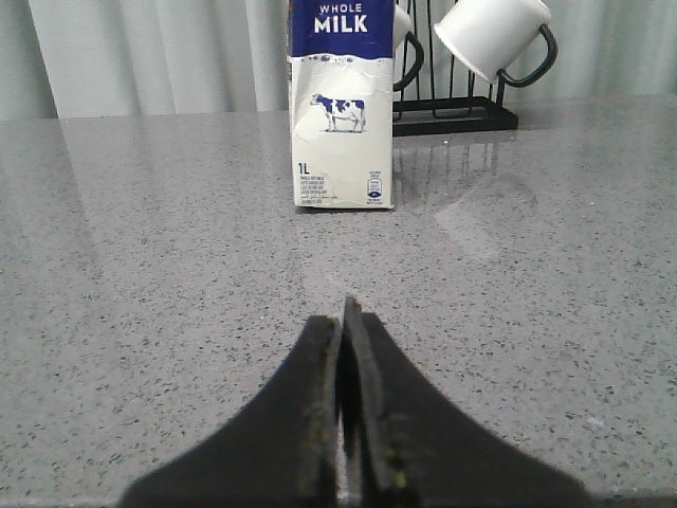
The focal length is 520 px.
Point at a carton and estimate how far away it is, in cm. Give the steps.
Position in the image: (340, 58)
Edge pixels: (289, 103), (392, 104)
Apparent size = sqrt((392 - 289)^2 + (104 - 103)^2) = 103 px
True size: about 7.1 cm
Distance from the camera = focal length * true size / apparent size = 520 * 7.1 / 103 = 35.8 cm
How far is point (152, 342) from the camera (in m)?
0.26
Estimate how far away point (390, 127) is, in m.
0.37
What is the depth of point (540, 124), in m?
0.61
